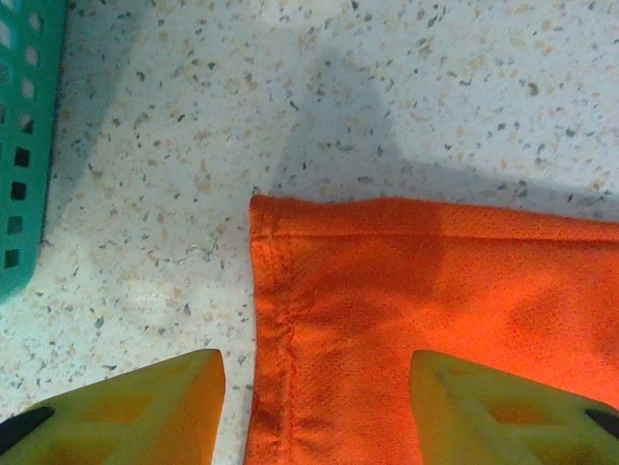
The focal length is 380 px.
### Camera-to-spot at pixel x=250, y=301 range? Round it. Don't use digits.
Thirteen centimetres

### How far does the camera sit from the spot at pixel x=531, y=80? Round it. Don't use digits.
Twelve centimetres

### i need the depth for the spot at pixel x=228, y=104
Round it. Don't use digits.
Thirteen centimetres

